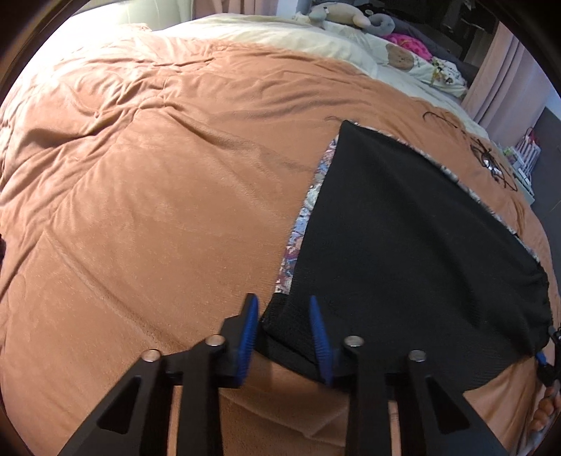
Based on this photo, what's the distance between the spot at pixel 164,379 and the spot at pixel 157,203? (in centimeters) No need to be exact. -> Best guess: 16cm.
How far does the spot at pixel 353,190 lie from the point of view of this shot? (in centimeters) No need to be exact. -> About 20cm.
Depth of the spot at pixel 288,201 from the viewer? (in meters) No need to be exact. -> Roughly 0.19m.
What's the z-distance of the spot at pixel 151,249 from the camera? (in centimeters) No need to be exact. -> Its depth is about 15cm.
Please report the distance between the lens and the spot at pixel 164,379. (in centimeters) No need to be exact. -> That's 6cm.
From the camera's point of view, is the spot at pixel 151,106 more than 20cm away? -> yes
